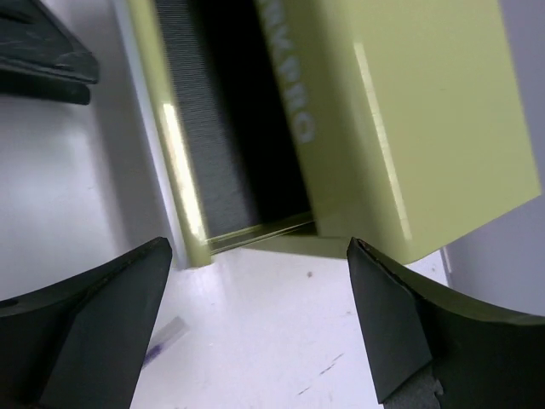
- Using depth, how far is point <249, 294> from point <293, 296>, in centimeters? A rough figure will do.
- 5 centimeters.
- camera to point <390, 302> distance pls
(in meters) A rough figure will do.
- 0.10 meters.
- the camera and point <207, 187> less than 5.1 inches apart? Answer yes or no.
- No.
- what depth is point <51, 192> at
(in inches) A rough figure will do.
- 11 inches.
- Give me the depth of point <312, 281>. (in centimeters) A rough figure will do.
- 38 centimeters.
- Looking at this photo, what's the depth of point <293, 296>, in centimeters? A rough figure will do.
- 37 centimeters.
